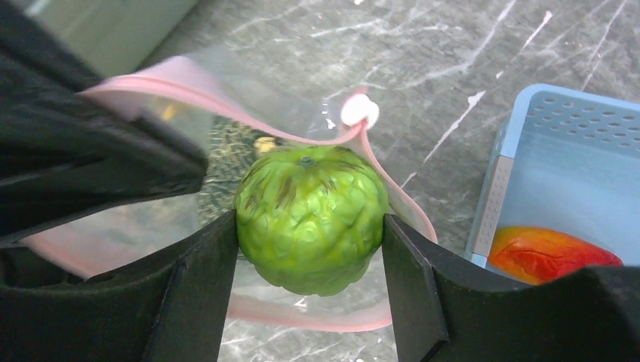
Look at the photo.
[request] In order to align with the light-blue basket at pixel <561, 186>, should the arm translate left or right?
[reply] Easy: right.
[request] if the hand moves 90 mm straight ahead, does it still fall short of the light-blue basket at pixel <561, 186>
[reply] yep
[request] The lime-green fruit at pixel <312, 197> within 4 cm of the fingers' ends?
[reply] yep
